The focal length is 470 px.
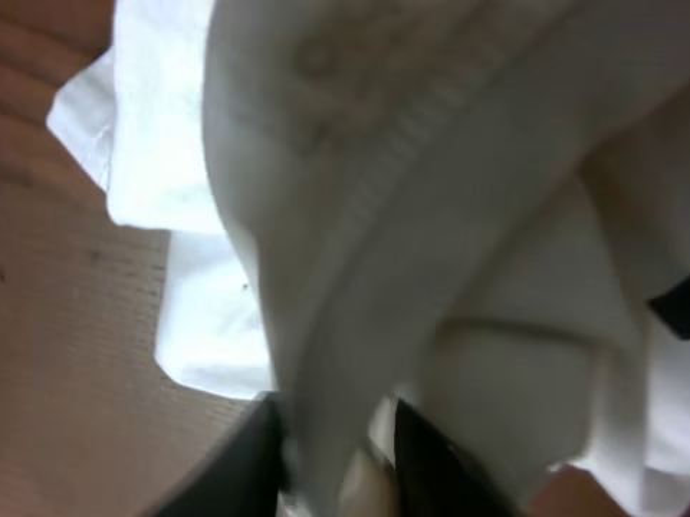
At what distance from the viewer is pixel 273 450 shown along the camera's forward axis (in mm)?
74

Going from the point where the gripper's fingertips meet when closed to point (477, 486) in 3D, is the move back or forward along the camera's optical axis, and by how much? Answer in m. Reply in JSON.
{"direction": "back", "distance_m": 0.035}

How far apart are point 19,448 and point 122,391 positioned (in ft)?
0.22

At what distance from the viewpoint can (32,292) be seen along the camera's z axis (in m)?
0.16

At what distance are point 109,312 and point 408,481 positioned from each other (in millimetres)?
130

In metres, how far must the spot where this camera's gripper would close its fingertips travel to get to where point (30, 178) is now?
0.12

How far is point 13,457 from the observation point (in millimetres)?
202

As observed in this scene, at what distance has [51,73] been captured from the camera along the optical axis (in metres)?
0.12

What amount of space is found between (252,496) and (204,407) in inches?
4.95

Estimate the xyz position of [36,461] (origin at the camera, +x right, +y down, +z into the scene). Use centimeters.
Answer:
(-13.5, 8.9, 20.2)

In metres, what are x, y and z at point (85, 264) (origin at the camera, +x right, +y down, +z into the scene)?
(-0.085, 0.002, 0.152)

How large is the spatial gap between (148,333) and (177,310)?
0.05 metres

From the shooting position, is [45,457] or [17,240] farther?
[45,457]

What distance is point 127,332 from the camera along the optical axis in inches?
6.42

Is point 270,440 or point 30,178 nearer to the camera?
point 270,440

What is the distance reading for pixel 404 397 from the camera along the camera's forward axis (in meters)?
0.08

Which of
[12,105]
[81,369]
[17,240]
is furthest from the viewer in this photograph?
[81,369]

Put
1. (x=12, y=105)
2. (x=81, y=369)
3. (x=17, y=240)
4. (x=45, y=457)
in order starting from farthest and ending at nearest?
(x=45, y=457)
(x=81, y=369)
(x=17, y=240)
(x=12, y=105)

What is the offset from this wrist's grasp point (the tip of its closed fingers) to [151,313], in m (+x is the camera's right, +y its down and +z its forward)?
(-0.065, -0.016, 0.063)

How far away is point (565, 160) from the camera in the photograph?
0.08m

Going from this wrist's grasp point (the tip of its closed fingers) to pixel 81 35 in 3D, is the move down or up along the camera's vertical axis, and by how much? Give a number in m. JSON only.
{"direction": "up", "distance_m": 0.093}

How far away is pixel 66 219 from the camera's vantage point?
0.14 meters

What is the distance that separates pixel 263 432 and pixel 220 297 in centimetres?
5.3

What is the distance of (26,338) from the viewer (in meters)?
0.17

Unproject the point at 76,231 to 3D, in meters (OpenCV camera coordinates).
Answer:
(-0.085, -0.008, 0.146)

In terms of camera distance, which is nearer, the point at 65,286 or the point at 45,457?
the point at 65,286

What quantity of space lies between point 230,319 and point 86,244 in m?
0.06
